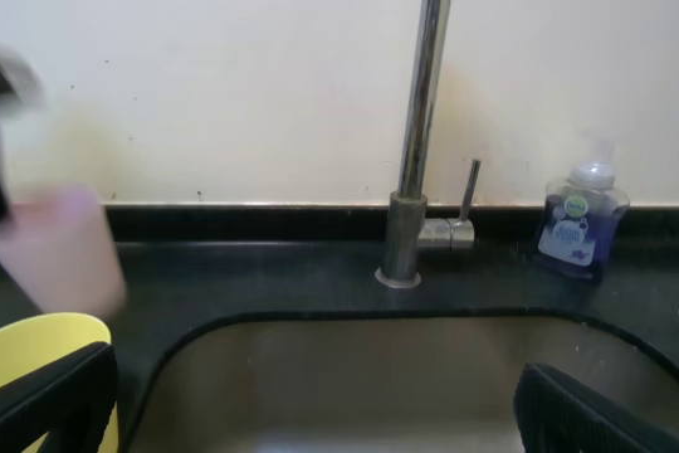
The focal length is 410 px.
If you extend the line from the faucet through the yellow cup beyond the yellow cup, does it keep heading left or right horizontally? left
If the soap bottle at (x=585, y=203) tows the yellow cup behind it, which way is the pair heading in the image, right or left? right
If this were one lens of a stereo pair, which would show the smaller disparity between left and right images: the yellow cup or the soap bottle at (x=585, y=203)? the soap bottle
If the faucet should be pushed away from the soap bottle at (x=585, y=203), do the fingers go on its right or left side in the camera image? right
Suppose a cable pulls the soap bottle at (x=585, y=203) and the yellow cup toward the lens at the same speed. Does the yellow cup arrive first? yes
